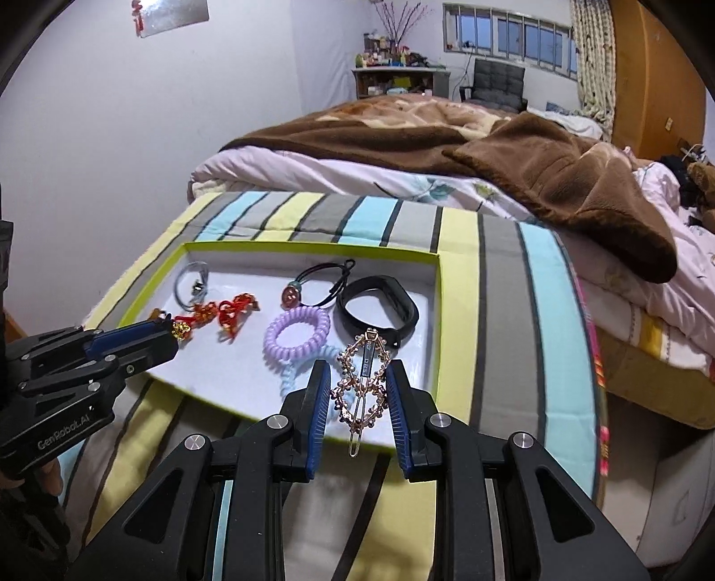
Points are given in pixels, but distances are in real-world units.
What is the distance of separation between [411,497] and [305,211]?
1.029ft

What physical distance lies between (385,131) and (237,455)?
71.9 centimetres

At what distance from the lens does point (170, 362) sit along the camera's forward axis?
19.8cm

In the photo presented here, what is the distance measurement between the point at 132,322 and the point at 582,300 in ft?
1.431

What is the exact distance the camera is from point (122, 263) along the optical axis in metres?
0.944

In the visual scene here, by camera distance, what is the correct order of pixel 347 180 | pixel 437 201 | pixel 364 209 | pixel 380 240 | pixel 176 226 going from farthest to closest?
pixel 347 180
pixel 437 201
pixel 176 226
pixel 364 209
pixel 380 240

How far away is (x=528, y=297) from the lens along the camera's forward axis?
21.5 cm

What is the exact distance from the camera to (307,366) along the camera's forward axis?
188 millimetres

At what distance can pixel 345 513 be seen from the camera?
12.4cm

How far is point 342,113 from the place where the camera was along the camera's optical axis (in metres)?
0.788

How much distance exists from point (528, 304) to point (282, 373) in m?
0.213

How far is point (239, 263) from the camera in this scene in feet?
0.877

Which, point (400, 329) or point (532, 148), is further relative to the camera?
point (532, 148)

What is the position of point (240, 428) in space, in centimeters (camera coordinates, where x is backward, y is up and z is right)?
(-16.2, -8.8, -7.9)

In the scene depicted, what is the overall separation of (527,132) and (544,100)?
6.361 feet

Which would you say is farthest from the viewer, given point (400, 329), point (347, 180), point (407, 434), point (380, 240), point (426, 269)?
point (347, 180)

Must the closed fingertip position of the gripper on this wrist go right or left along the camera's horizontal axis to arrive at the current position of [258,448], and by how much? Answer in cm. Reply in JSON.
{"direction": "left", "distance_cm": 2.8}

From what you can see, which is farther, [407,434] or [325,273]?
[325,273]

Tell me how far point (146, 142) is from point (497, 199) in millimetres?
1351

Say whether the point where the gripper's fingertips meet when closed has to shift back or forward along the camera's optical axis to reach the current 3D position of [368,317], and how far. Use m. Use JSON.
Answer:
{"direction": "forward", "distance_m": 0.087}

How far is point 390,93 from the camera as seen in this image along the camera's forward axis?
1786 millimetres

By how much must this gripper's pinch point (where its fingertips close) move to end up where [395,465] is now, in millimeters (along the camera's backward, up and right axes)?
(-13, -62, 23)

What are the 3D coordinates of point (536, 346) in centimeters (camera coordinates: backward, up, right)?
(-18.1, -3.6, 14.3)

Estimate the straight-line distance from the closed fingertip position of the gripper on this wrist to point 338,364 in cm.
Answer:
5.9

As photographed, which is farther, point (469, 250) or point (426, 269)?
point (469, 250)

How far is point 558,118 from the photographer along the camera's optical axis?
130.5 cm

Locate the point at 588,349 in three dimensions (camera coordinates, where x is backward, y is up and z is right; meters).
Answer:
(-0.164, -0.040, 0.192)
